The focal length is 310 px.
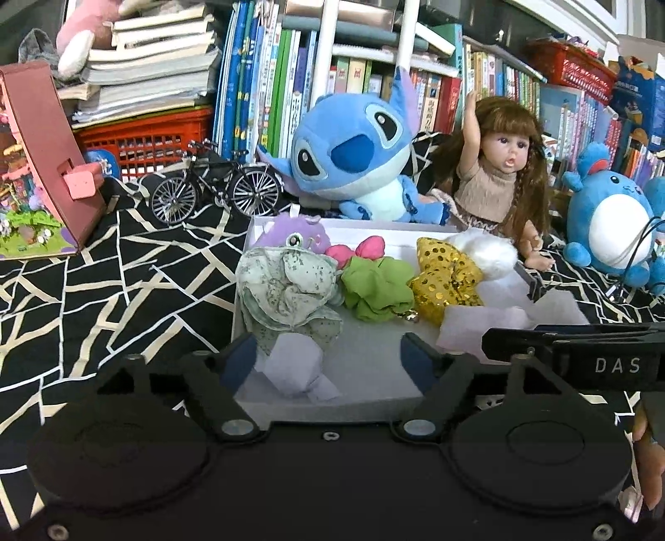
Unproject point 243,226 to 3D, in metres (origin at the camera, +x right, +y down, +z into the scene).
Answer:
(-0.110, -0.045, 0.379)

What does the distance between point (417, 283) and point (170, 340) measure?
0.664 feet

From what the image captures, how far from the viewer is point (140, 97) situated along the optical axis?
0.303 metres

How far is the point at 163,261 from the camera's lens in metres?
0.291

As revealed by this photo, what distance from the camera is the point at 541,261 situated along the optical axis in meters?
0.376

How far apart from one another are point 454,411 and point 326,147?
0.961 ft

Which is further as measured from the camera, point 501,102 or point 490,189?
point 490,189

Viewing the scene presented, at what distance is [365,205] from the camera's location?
0.365 metres

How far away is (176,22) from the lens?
0.288 meters

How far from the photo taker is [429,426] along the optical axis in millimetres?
58

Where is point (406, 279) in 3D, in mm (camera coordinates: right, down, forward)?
(65, 14, 259)

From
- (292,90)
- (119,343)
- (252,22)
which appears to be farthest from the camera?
(292,90)

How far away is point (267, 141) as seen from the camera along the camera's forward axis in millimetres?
412

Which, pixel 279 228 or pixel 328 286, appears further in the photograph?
pixel 279 228

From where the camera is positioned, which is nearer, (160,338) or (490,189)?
(160,338)

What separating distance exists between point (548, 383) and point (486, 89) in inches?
21.84

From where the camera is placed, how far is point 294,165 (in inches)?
13.77

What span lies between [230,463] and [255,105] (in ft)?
1.373

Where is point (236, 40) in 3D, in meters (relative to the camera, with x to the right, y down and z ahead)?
(-0.122, -0.287, 0.313)

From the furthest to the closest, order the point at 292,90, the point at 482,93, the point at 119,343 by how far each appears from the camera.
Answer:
the point at 482,93 > the point at 292,90 > the point at 119,343

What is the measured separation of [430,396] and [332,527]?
45 millimetres

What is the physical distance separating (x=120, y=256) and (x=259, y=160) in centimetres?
22.3

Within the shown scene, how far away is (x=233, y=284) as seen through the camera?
27.9cm
